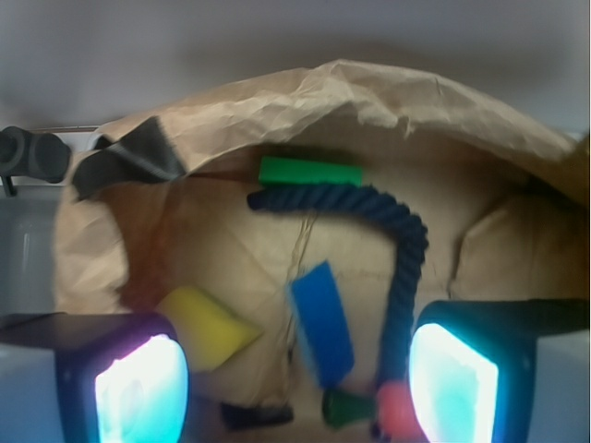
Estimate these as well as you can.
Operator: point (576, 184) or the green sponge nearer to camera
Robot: point (576, 184)
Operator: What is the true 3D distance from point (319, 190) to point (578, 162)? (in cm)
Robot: 11.4
